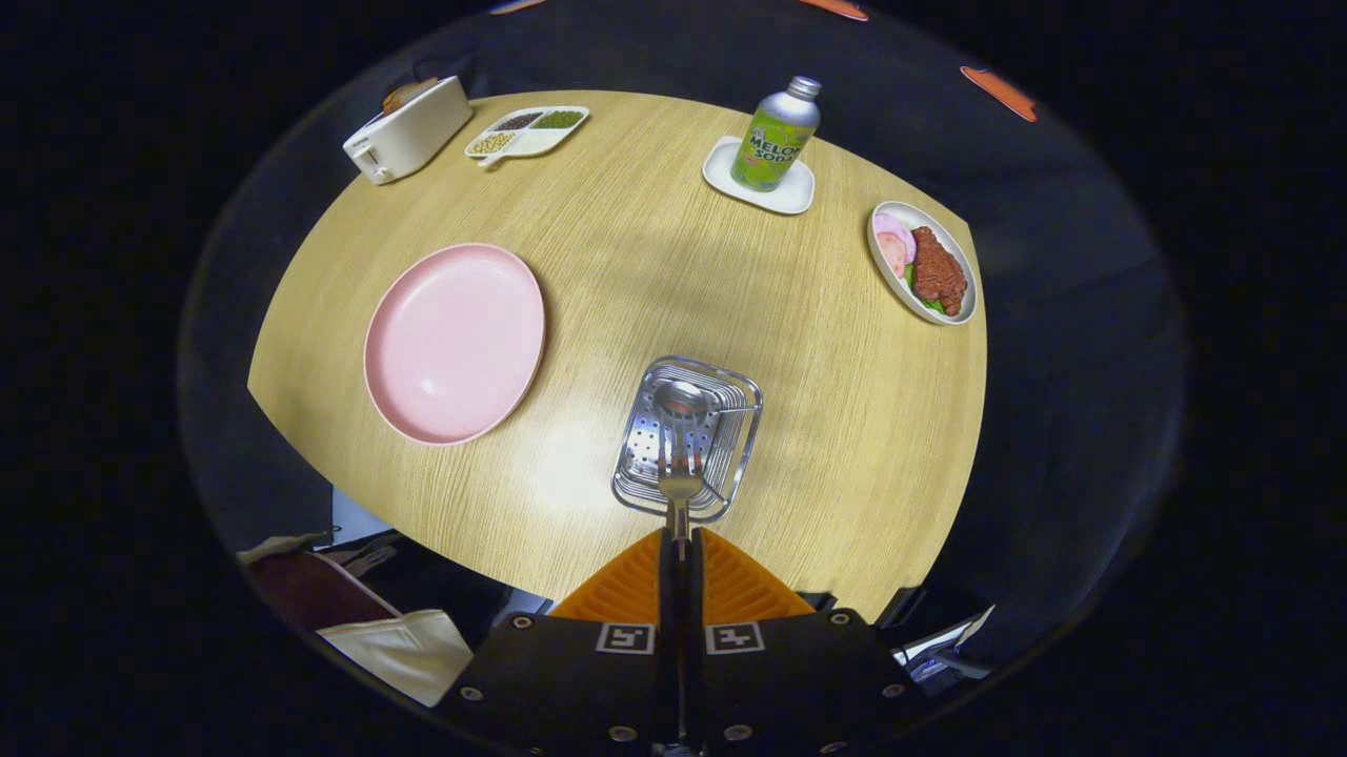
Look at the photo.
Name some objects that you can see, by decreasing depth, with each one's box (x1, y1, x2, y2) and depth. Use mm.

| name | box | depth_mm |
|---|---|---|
| brown meat piece | [912, 226, 967, 315] | 308 |
| pink plate | [364, 243, 544, 446] | 272 |

